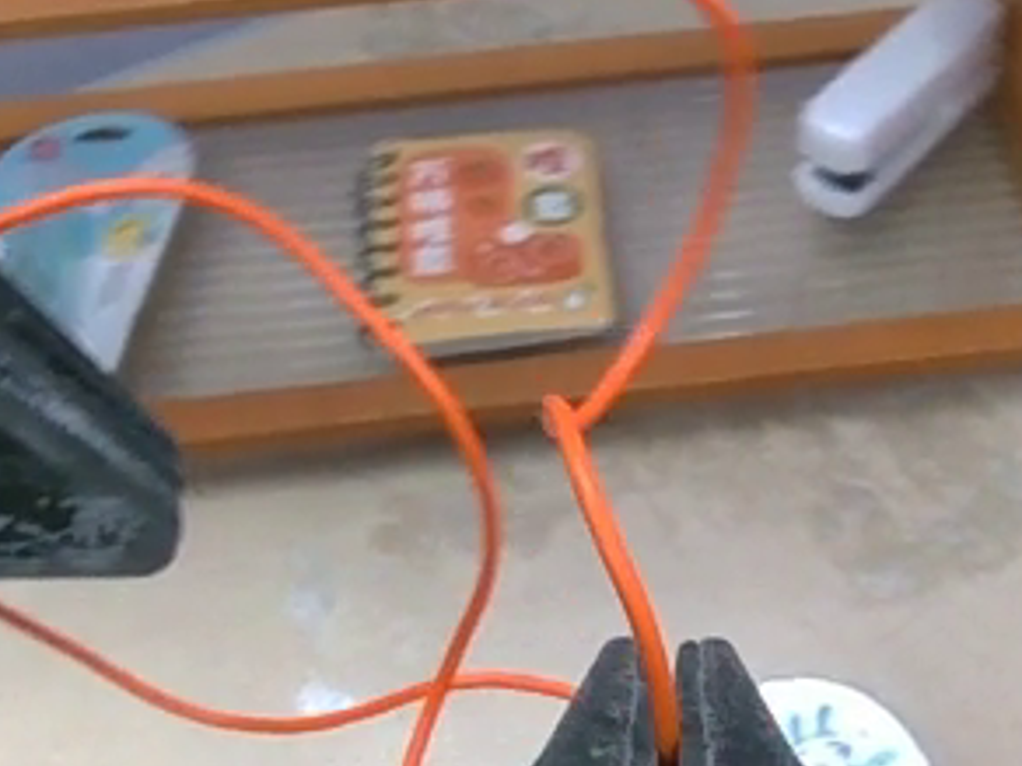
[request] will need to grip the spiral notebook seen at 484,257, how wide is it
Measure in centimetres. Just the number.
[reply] 8.4
